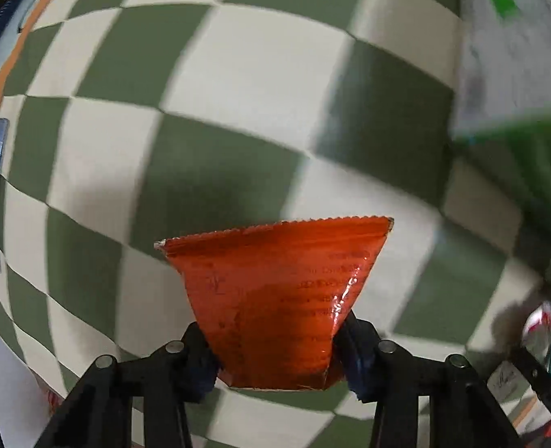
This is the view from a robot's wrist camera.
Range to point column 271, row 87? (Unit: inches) Approximately 4.5 inches.
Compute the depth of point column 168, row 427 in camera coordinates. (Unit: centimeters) It's 4.3 centimeters away.
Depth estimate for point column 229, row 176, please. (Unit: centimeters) I'd estimate 12.3 centimeters.
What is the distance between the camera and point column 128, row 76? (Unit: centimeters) About 11.4 centimeters.
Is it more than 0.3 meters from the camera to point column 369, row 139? no
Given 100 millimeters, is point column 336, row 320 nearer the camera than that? yes
